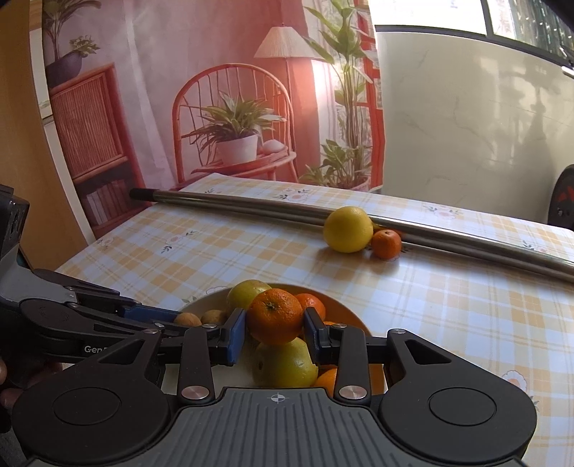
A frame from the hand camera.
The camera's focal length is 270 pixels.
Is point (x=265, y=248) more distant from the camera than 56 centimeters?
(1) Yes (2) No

(2)

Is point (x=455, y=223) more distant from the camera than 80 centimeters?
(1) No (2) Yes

(1)

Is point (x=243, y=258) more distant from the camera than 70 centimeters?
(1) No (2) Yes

(1)

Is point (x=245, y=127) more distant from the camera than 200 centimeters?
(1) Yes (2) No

(2)

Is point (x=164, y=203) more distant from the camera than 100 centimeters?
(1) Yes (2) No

(2)

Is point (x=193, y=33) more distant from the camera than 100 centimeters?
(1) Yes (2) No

(2)

